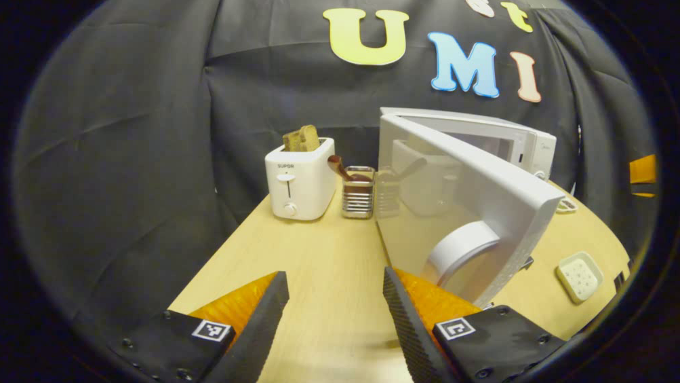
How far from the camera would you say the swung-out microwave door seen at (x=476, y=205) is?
About 127 mm from the camera.

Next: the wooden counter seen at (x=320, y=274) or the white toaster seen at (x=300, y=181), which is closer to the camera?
The wooden counter is nearer the lens.

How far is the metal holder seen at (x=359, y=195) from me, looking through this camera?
508 mm or so.

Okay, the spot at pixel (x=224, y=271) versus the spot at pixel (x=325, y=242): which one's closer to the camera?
The spot at pixel (x=224, y=271) is nearer.

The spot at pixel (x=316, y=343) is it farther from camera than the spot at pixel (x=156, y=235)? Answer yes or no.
no

